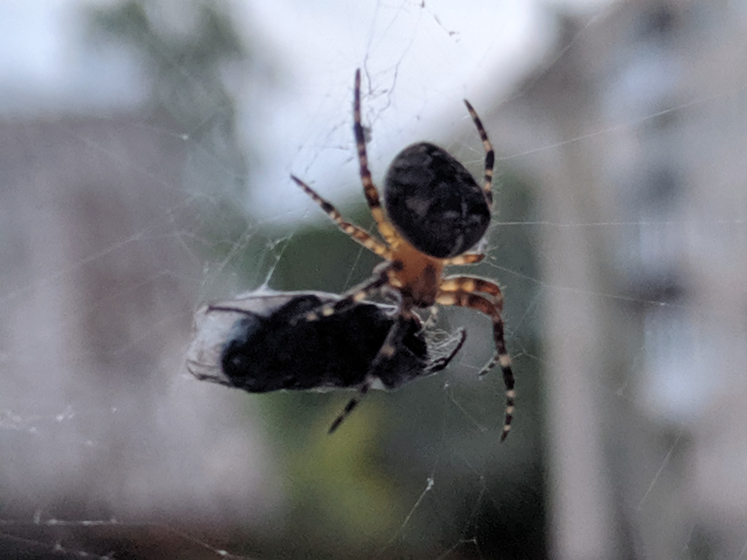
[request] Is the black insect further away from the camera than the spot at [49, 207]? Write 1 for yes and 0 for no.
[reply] 0
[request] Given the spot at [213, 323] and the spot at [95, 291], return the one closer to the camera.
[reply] The spot at [213, 323] is nearer.
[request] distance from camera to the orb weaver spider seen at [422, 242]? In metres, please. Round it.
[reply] It's roughly 0.05 m from the lens.
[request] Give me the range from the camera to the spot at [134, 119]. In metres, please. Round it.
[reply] Close to 0.06 m.
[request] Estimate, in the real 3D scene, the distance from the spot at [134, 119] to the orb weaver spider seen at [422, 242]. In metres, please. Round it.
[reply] The distance is about 0.03 m.
